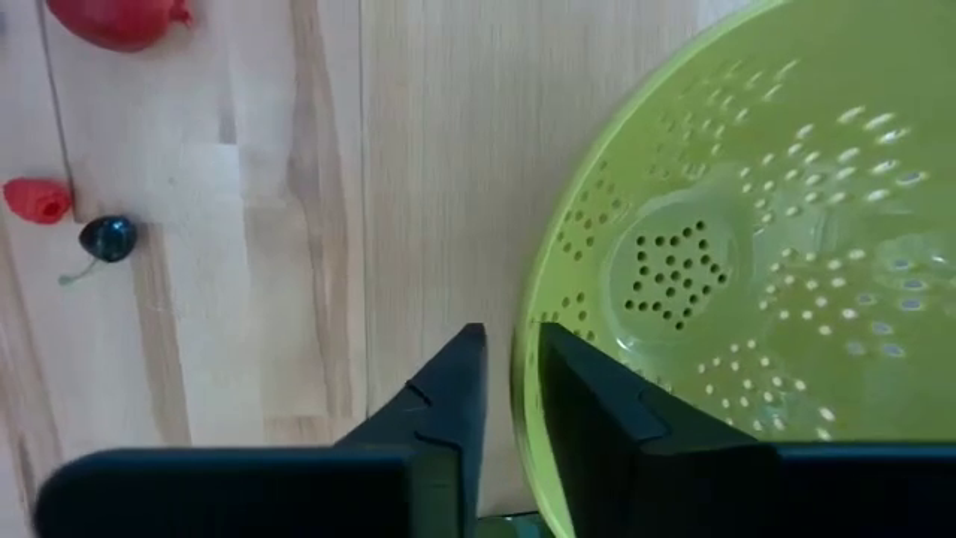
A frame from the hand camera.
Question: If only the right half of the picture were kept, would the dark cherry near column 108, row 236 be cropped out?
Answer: yes

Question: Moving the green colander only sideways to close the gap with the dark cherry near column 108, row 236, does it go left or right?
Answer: left

